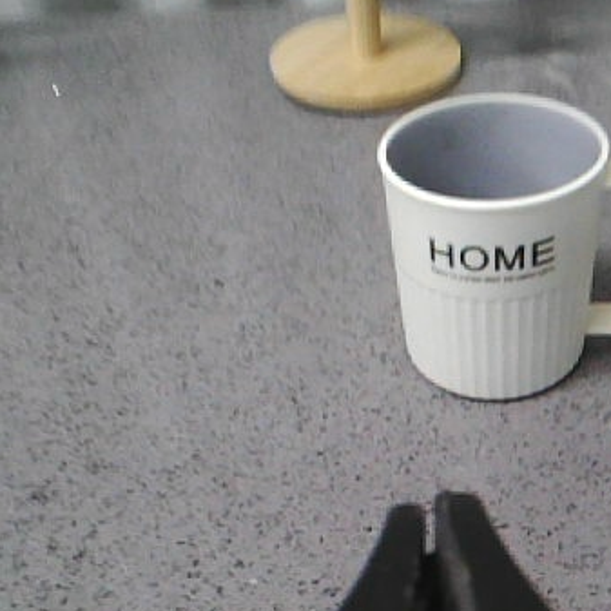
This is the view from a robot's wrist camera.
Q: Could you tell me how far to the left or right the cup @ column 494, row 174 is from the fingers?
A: Right by 23 mm.
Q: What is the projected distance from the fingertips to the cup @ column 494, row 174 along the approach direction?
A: 268 mm.
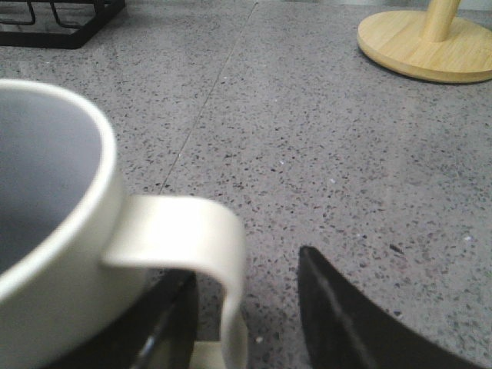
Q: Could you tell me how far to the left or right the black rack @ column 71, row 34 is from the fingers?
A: Left by 159 mm.
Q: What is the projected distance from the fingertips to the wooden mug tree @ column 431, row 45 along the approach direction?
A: 240 mm.
